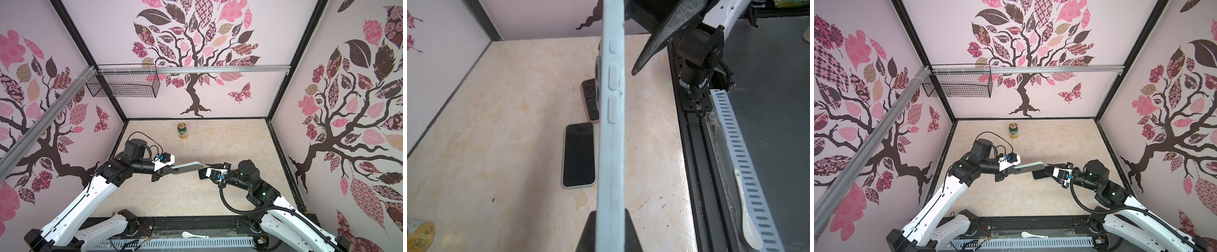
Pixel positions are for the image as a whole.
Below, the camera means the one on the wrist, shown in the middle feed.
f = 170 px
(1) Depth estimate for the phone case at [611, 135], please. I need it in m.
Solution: 0.07 metres
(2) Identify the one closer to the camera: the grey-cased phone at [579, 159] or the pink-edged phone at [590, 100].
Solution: the grey-cased phone
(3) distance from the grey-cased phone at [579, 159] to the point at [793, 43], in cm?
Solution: 71 centimetres
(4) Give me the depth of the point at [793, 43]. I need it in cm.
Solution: 52 centimetres
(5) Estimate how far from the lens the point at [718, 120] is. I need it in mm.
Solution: 414 millimetres
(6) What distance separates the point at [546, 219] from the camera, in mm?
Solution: 346 millimetres
